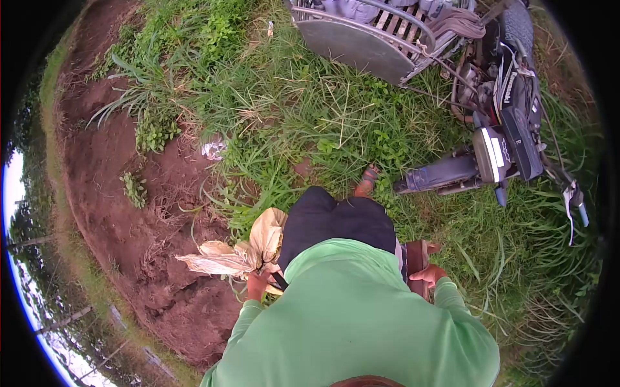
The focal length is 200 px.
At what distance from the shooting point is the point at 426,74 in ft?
2.579

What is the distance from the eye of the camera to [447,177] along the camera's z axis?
0.716 meters

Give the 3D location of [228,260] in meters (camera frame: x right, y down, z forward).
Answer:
(-0.287, 0.222, 0.631)

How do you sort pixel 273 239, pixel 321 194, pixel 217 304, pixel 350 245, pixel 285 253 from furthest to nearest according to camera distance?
pixel 217 304, pixel 321 194, pixel 273 239, pixel 285 253, pixel 350 245

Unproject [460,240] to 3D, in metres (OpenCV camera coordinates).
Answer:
(1.091, 0.317, 1.115)

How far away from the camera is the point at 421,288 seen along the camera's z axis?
0.602 m

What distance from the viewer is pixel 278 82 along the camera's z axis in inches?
43.50

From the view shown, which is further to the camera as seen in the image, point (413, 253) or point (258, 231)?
point (258, 231)

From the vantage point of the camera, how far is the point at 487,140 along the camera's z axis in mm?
404

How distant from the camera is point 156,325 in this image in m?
1.129

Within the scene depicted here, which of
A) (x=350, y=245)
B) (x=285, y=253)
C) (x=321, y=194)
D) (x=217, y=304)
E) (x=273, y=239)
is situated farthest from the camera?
(x=217, y=304)

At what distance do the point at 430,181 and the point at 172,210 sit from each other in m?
1.651

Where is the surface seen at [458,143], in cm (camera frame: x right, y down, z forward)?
(87.3, -31.8, 89.6)

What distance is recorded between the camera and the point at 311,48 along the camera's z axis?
77.5 cm

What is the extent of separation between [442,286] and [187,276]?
163.0 centimetres

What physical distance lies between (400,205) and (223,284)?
146.1cm

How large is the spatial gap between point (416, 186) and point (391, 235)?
0.308 meters

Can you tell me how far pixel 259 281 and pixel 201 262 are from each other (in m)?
0.220

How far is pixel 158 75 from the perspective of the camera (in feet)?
3.209

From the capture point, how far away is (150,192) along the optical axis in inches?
47.09

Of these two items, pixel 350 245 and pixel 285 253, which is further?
pixel 285 253

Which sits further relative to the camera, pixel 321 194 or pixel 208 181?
pixel 208 181

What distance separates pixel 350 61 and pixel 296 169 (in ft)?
2.509
